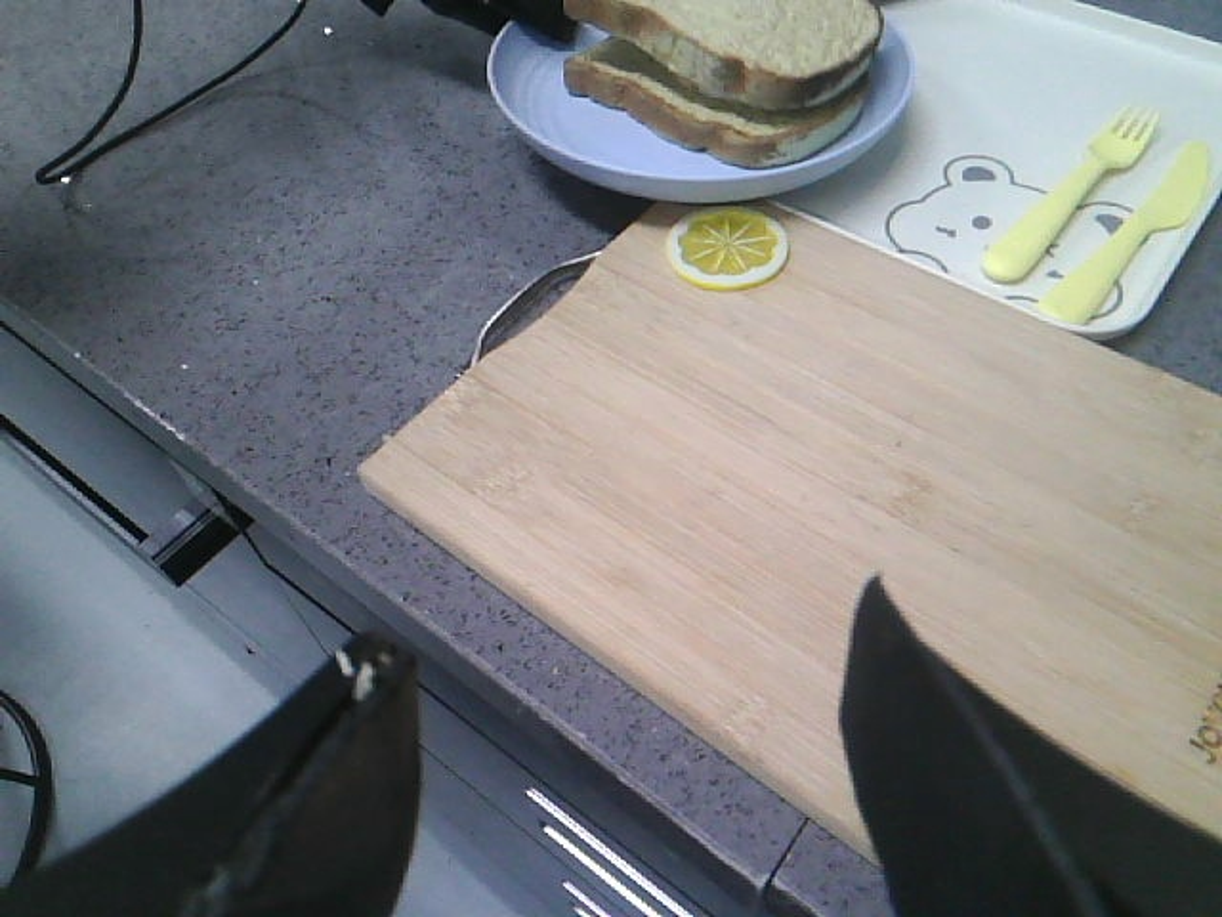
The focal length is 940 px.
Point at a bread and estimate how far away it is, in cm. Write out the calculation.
Location: (613, 71)
Edge pixels: (565, 84), (846, 128)
Span in the image = sqrt((846 - 565)**2 + (128 - 84)**2) = 284 px
Actual span ~ 15.4 cm
Depth = focal length * actual span / span in the image = 940 * 15.4 / 284 = 51.0 cm
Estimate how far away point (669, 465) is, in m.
0.379
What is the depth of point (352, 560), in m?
0.375
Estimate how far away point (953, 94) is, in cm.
54.2
